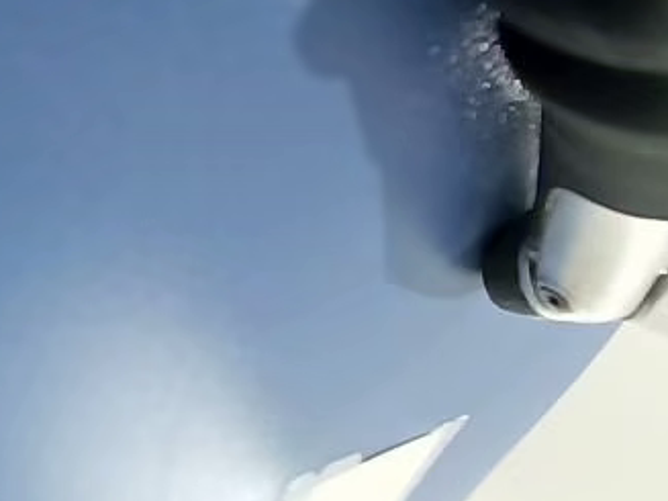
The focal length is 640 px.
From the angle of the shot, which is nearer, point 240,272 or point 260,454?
point 240,272

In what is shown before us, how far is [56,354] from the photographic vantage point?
0.270 feet

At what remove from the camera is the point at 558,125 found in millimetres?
86

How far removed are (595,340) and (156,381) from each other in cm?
13.3

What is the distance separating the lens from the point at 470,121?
0.10 metres

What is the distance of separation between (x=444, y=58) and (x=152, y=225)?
0.05 m

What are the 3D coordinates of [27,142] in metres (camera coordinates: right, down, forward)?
(-0.031, -0.011, 0.063)

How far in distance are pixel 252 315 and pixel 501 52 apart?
2.14 inches

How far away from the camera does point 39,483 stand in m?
0.10

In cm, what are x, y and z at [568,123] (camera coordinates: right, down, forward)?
(2.9, -1.6, 8.2)

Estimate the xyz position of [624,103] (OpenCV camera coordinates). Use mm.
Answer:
(32, -17, 75)

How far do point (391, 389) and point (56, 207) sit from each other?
9.1 centimetres

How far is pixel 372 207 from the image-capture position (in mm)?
103

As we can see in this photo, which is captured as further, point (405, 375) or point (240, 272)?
point (405, 375)

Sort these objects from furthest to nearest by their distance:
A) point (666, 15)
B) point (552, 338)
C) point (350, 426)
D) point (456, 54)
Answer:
1. point (552, 338)
2. point (350, 426)
3. point (456, 54)
4. point (666, 15)

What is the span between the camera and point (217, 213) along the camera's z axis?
0.09m

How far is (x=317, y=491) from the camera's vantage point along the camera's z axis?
0.15m

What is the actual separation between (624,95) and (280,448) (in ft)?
0.30

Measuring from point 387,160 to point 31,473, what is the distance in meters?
0.07

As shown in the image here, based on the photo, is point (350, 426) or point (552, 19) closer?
point (552, 19)

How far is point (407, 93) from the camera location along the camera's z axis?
91 mm

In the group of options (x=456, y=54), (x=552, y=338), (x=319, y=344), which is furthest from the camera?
(x=552, y=338)

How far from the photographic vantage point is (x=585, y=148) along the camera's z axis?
0.275ft
